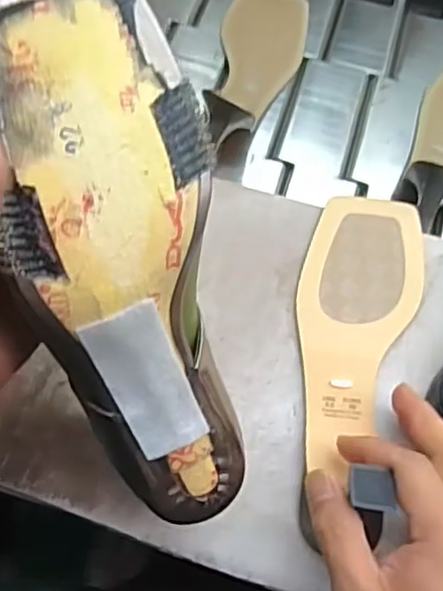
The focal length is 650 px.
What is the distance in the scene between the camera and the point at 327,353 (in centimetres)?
41.5

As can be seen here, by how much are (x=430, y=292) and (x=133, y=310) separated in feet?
0.88

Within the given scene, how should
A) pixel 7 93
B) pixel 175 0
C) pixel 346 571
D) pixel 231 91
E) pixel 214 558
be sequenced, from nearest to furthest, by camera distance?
1. pixel 7 93
2. pixel 346 571
3. pixel 214 558
4. pixel 231 91
5. pixel 175 0

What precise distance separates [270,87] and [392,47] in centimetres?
13.3

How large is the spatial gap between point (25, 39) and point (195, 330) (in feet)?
0.45

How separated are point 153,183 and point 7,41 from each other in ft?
0.22

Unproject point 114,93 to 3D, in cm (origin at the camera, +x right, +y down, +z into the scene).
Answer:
(-3.8, -7.1, 22.7)

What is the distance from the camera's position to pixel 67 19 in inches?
8.76

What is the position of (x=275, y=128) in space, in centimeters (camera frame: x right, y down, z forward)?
(4.6, -14.5, 57.0)

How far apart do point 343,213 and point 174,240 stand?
0.24 meters

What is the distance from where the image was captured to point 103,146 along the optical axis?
0.743ft

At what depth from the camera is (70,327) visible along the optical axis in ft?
0.78

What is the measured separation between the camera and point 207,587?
19.63 inches

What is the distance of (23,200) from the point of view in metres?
0.22

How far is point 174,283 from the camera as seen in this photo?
25.1 centimetres

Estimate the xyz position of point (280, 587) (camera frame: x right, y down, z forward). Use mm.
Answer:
(32, 161, 356)

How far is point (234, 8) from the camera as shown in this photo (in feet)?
2.04

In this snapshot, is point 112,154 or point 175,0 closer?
point 112,154

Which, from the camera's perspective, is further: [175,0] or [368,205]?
[175,0]

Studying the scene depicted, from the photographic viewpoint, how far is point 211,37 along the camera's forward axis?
61.4 centimetres

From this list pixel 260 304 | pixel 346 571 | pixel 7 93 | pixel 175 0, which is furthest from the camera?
pixel 175 0

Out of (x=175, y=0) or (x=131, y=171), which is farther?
(x=175, y=0)

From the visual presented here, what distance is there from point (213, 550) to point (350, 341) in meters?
0.15
